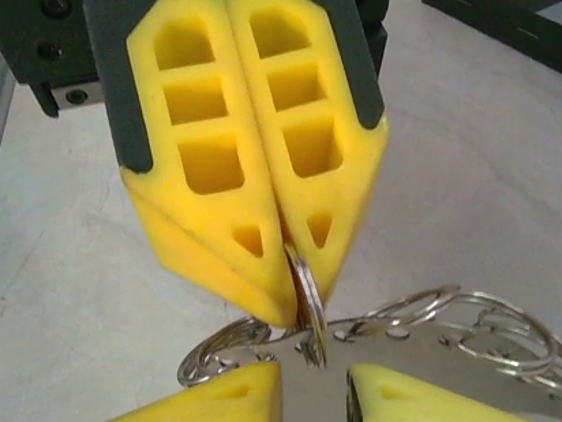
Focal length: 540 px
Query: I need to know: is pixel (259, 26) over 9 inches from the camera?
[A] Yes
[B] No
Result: B
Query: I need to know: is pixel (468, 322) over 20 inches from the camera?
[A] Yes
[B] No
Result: B
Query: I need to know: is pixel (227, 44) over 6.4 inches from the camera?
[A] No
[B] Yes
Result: A
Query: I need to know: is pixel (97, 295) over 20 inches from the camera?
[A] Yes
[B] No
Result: B
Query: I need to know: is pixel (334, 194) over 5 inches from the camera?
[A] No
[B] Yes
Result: A
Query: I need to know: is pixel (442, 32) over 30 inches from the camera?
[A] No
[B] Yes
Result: A
